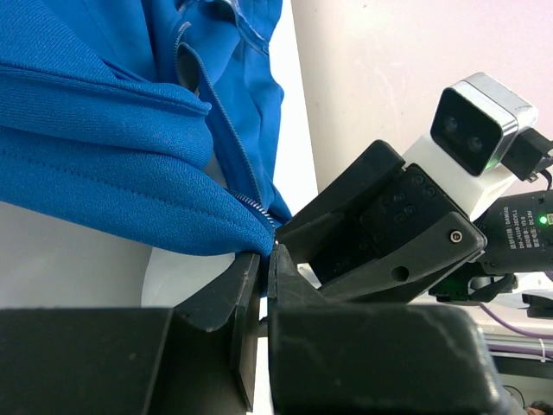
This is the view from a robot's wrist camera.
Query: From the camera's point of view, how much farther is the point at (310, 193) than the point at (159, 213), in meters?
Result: around 0.620 m
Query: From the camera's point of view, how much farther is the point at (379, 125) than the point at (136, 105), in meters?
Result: around 0.707 m
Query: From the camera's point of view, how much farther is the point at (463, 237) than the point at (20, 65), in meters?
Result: around 0.069 m
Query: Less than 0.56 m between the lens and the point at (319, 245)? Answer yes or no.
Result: yes
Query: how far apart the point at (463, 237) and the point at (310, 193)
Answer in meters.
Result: around 0.574 m
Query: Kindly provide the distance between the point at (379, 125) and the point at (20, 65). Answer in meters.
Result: around 0.814 m
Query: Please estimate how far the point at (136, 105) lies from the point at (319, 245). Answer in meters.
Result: around 0.145 m
